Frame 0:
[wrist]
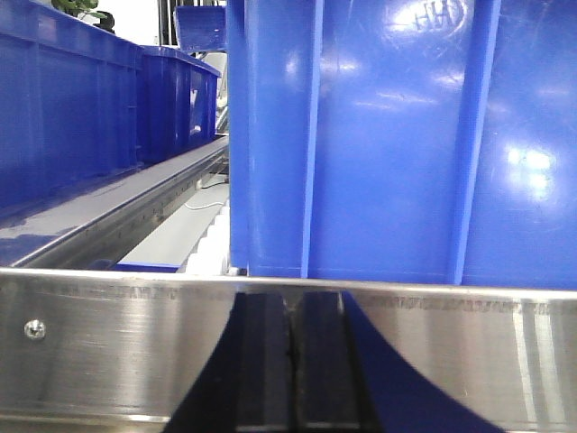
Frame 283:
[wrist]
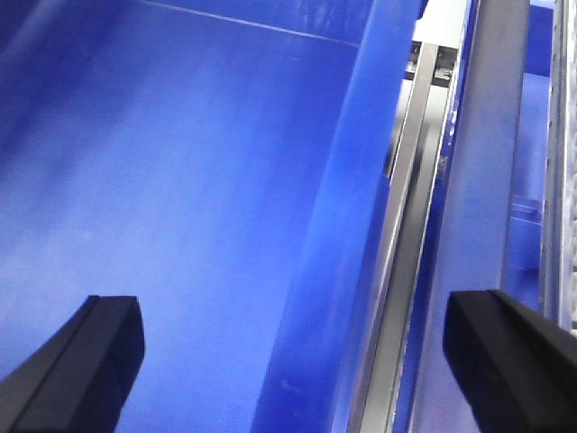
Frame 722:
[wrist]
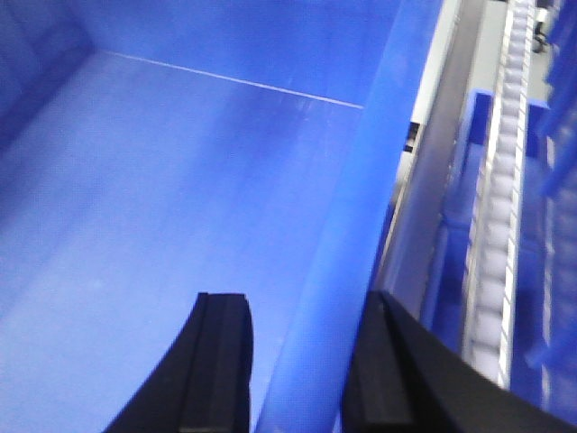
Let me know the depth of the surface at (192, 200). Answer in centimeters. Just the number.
31.6

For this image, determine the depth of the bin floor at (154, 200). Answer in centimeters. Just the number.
31.5

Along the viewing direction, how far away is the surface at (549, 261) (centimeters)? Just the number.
42.8

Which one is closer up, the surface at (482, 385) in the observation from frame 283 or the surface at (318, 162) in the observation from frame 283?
surface at (482, 385) in the observation from frame 283

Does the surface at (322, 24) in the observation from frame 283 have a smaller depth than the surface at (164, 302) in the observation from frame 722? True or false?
false

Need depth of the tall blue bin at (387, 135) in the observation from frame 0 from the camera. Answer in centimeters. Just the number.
20.3

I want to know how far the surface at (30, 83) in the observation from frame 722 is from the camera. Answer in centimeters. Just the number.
37.5

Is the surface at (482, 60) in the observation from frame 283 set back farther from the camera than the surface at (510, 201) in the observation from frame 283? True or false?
true

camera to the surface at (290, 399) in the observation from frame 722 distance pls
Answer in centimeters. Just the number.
11.2

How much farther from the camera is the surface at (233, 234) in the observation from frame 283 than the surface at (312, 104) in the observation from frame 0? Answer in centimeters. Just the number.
8.4

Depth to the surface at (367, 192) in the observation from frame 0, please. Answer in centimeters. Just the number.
21.0

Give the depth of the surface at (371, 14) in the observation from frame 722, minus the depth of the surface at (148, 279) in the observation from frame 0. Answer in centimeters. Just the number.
8.5

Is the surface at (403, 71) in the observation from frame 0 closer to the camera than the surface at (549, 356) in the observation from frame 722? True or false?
true

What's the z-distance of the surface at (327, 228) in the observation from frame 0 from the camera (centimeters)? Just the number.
21.9

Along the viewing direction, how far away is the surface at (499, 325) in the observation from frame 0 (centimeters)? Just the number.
21.7

